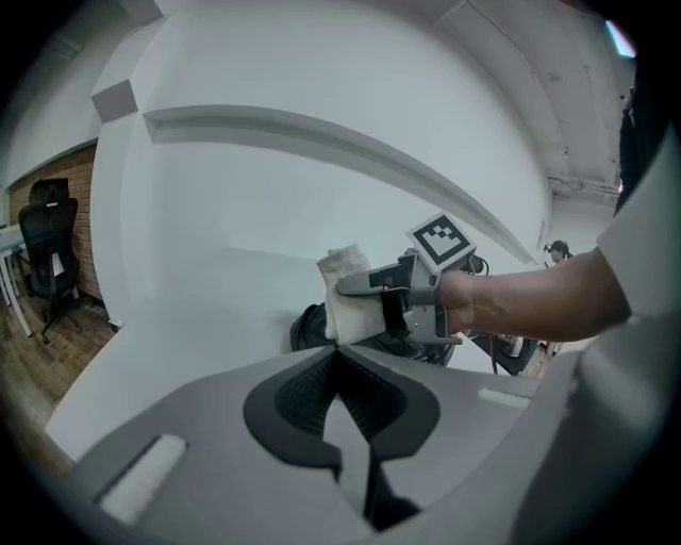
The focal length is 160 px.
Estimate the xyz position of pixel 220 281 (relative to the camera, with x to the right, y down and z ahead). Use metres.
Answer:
(-0.398, 0.037, 0.474)

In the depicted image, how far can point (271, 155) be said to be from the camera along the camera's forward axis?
2.329 feet

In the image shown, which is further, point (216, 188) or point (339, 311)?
point (216, 188)

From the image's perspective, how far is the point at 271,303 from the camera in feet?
1.444

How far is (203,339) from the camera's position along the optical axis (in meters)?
0.256

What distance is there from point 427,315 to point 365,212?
87.8cm

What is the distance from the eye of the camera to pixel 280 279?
602 millimetres

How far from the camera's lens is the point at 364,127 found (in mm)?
635

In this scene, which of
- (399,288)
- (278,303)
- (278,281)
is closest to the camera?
(399,288)

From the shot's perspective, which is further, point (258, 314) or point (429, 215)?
point (429, 215)

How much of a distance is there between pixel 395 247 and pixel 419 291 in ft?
3.227

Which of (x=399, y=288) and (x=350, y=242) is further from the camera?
(x=350, y=242)

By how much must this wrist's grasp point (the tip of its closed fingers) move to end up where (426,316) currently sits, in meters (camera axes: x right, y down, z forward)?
(0.098, 0.002, 0.066)

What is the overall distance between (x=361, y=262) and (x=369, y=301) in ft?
0.204

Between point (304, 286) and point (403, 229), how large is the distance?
2.684ft

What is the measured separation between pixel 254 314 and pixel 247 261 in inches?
16.08

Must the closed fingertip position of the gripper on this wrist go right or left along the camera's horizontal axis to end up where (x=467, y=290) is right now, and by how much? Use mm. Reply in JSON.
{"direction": "right", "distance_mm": 140}

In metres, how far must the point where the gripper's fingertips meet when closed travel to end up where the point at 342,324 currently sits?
0.125

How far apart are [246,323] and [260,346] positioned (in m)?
0.082

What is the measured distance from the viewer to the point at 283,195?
0.801m

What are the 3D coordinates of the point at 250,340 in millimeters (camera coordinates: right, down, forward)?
(-184, 146, 298)

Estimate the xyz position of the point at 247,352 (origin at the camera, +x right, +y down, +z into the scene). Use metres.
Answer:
(-0.176, 0.159, 0.267)

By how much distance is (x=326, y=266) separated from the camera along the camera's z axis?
26.4cm

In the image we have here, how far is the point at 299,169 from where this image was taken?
774 millimetres

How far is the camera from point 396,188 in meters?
0.940

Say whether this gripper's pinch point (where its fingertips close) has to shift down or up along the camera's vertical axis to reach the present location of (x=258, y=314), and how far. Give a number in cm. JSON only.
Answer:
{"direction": "down", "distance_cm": 6.0}

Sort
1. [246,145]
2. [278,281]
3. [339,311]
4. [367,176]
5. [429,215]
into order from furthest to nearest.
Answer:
[429,215] > [367,176] > [246,145] > [278,281] > [339,311]
